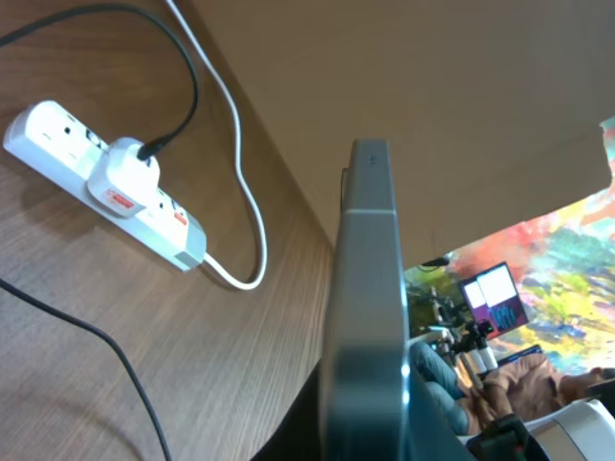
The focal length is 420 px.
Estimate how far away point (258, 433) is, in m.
0.473
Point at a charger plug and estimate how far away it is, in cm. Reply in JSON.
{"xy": [123, 179], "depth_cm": 34.8}
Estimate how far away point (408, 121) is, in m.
0.883
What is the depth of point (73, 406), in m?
0.292
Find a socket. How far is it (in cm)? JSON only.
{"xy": [49, 140], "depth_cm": 33.0}
